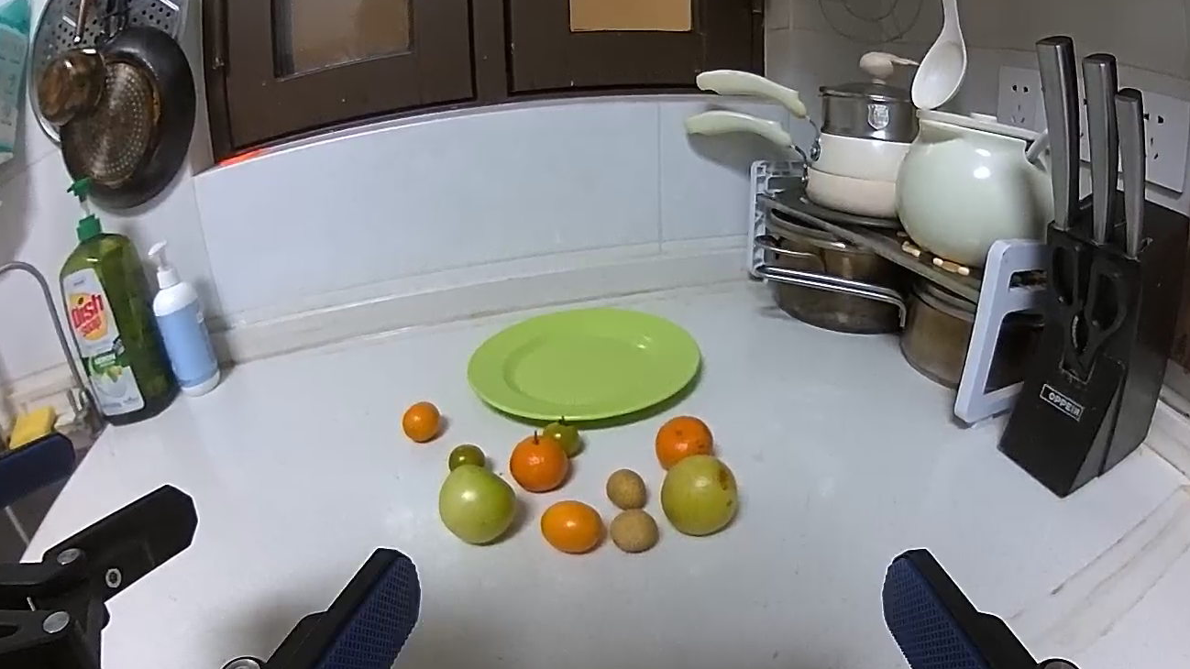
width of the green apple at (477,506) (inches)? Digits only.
2.0
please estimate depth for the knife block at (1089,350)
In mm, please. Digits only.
316
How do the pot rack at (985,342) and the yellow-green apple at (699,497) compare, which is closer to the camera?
yellow-green apple
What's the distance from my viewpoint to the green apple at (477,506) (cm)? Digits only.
32.8
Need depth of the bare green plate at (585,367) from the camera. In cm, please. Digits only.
54.5
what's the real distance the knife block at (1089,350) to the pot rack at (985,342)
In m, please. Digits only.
0.092
